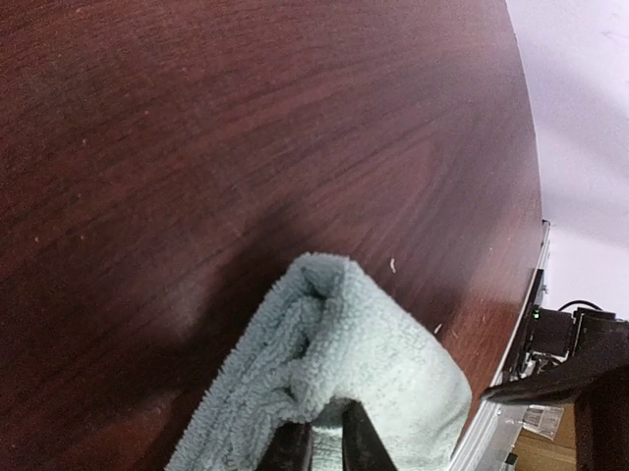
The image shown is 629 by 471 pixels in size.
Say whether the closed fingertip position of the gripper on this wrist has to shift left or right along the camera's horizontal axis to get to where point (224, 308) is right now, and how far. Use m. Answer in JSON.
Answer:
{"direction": "left", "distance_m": 0.028}

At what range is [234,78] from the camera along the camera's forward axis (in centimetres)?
8.1

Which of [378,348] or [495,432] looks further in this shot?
[495,432]

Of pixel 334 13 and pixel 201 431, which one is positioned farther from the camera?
pixel 334 13

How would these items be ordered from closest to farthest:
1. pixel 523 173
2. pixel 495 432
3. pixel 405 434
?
pixel 405 434
pixel 523 173
pixel 495 432

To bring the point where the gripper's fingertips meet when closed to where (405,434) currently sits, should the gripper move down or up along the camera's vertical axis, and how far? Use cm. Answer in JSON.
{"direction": "down", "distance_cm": 2.0}

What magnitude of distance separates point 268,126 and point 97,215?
0.053m

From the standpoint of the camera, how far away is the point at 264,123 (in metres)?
0.090

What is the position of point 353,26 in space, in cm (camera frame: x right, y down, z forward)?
(1.2, -8.7, 11.1)

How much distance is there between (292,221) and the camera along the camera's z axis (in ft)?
0.329

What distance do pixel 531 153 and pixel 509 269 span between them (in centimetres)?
17.5

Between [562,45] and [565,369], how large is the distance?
16.88 inches

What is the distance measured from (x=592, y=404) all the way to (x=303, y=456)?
0.582ft

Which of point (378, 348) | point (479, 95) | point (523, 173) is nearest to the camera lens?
point (378, 348)

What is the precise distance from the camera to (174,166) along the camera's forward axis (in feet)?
0.239

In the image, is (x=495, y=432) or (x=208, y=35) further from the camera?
(x=495, y=432)

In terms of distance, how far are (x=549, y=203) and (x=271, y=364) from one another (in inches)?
22.73

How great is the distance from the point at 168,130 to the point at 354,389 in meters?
0.081

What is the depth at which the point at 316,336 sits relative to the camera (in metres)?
0.079

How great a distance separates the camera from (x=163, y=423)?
74 millimetres

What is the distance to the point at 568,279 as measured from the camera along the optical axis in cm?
55.8

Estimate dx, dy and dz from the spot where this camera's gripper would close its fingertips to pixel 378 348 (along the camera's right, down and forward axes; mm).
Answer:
(14, -24, -6)

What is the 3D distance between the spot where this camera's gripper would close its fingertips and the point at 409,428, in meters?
0.042

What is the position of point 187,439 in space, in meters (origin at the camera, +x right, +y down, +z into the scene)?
(-0.037, 0.053, 0.075)

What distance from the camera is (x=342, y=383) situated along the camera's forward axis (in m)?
0.078

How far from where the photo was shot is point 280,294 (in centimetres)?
9.0

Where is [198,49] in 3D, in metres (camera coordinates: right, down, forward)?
(-0.033, -0.051, 0.072)
